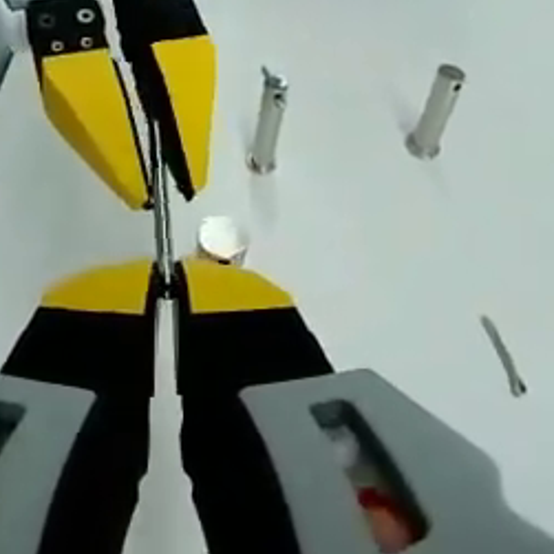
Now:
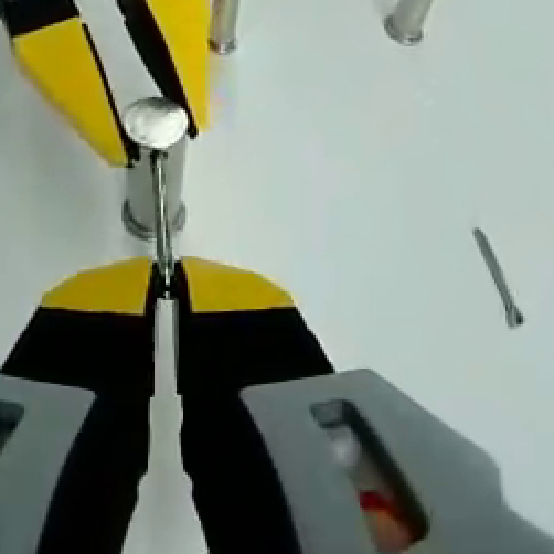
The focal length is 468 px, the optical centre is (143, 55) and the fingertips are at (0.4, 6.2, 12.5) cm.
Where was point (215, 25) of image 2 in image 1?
[257, 147]
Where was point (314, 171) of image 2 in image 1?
[342, 273]
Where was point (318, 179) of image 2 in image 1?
[346, 281]
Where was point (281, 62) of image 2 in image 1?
[313, 178]
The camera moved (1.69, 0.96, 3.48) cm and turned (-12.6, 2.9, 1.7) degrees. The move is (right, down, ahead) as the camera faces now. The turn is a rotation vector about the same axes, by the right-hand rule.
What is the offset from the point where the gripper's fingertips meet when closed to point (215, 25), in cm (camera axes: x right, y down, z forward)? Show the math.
Same point in image 1: (257, 147)
Lens distortion: too large to triangulate
Estimated depth ~ 24.3 cm
Right of the camera = (x - centre x) * depth / focal length = (215 - 143) * 24.3 / 468 = 3.7 cm
Down from the camera = (y - centre y) * depth / focal length = (25 - 55) * 24.3 / 468 = -1.6 cm
From the fingertips = (right, down, depth) - fingertips = (3.7, -1.6, 24.3) - (0.4, 6.2, 12.5) = (3.3, -7.8, 11.8) cm
Between the fingers? no
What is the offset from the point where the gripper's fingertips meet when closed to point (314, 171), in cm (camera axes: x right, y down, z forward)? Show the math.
Same point in image 1: (342, 273)
Lens distortion: too large to triangulate
Estimated depth ~ 19.7 cm
Right of the camera ~ 7.7 cm
Down from the camera ~ 5.2 cm
From the fingertips = (right, down, depth) - fingertips = (7.7, 5.2, 19.7) - (0.4, 6.2, 12.5) = (7.3, -1.0, 7.2) cm
Between the fingers? no
